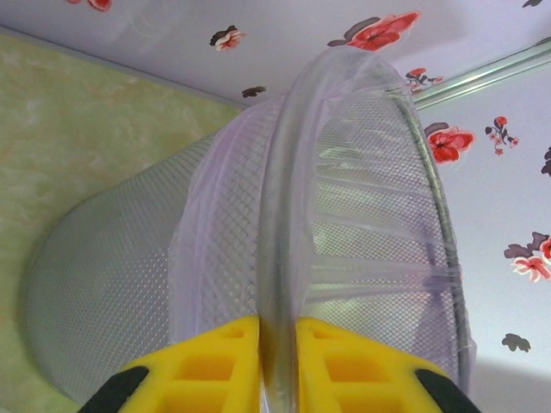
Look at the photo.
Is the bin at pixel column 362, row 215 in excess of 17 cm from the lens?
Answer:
yes
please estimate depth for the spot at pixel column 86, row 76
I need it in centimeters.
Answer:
Estimated at 35.9 cm.
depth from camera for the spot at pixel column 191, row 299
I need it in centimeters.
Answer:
About 12.1 cm from the camera.
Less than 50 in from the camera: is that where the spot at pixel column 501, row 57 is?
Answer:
yes
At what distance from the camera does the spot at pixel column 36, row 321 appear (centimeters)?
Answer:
Close to 25.7 cm.
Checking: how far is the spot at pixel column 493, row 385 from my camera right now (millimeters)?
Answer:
Roughly 643 mm from the viewpoint.
